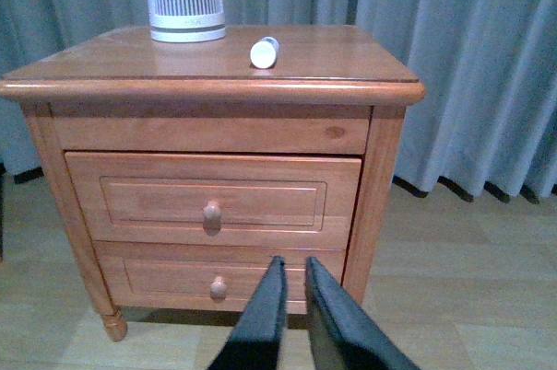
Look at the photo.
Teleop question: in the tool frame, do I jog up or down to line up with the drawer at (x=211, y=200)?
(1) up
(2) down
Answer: (2) down
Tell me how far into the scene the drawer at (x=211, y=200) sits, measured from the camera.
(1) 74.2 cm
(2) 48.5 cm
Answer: (2) 48.5 cm
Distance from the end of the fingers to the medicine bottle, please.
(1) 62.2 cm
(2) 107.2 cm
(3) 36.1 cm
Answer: (3) 36.1 cm
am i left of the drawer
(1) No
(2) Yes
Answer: (1) No
